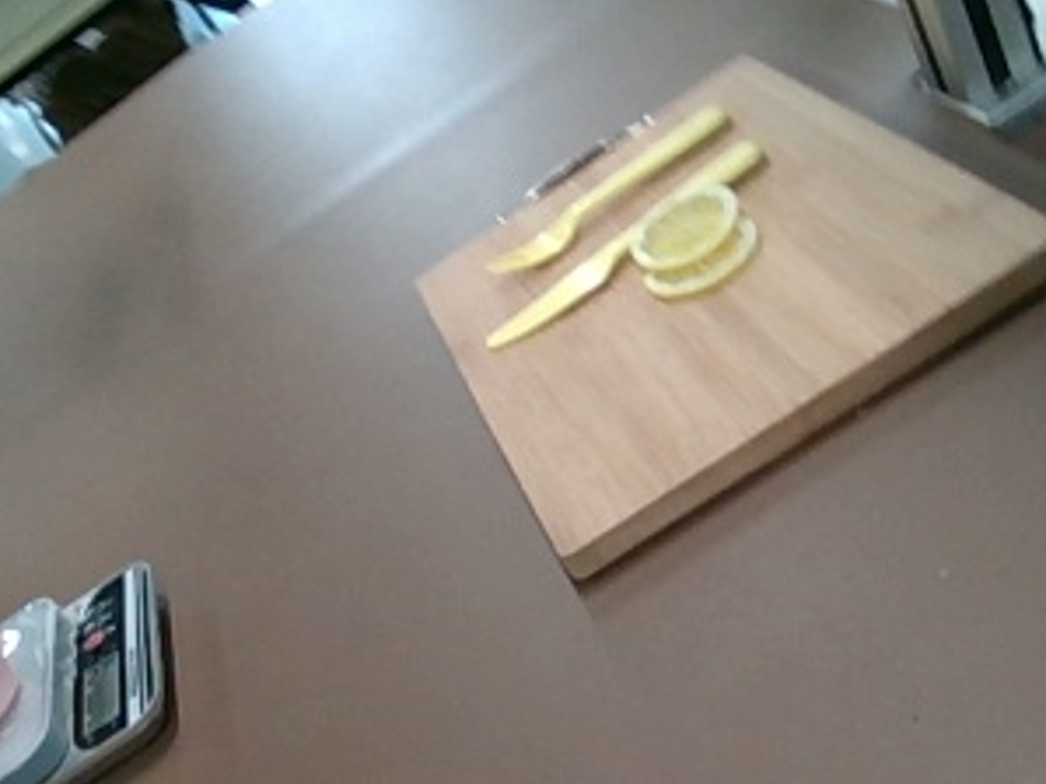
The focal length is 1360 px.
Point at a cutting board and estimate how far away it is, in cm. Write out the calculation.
Pixel: (645, 404)
Endpoints: (490, 429), (923, 151)
Span in pixels = √((923 − 490)² + (429 − 151)²) = 515 px
Actual span ≈ 23.8 cm
Distance from the camera = focal length × actual span ÷ span in pixels = 1360 × 23.8 ÷ 515 = 62.9 cm
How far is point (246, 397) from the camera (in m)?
0.878
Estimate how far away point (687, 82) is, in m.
0.847
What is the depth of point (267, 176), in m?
1.171
